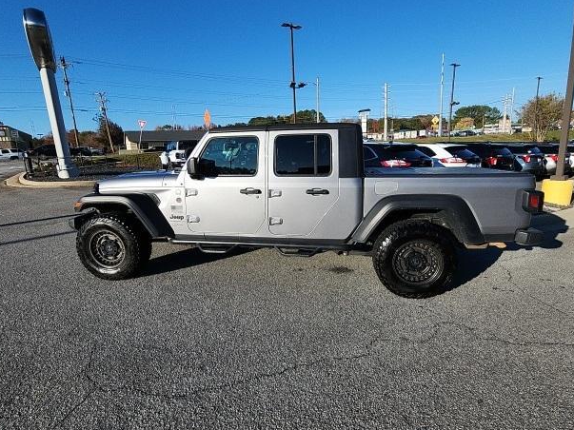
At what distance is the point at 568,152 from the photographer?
13.2 metres

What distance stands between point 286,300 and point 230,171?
1.61 m

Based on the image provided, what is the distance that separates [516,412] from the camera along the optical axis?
2.09m

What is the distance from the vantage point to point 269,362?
2612mm

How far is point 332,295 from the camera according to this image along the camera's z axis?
146 inches

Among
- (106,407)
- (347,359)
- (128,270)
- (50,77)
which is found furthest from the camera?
(50,77)

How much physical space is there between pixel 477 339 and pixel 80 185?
49.0ft

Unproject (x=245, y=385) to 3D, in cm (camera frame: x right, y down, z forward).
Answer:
(-30, 122, 238)

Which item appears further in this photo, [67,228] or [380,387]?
[67,228]

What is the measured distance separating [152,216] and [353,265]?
2714 mm

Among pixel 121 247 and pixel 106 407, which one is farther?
pixel 121 247

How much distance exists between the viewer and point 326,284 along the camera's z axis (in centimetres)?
399

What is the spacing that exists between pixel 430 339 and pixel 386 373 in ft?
2.15

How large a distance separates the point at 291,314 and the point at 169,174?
231 cm

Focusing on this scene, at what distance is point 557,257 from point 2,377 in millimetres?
6482

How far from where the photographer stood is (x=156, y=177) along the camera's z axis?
4146 millimetres

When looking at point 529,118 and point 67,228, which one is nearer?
point 67,228

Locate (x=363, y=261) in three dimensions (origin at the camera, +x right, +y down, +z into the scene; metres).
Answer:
(1.11, 0.67, 4.78)

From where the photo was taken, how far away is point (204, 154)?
3.97 meters

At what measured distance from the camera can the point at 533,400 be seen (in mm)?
2175

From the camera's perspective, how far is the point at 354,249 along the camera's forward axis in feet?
12.7

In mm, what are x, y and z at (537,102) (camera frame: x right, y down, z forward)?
(28419, -12806, 36516)

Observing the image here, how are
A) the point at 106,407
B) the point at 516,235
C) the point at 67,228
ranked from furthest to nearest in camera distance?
the point at 67,228
the point at 516,235
the point at 106,407
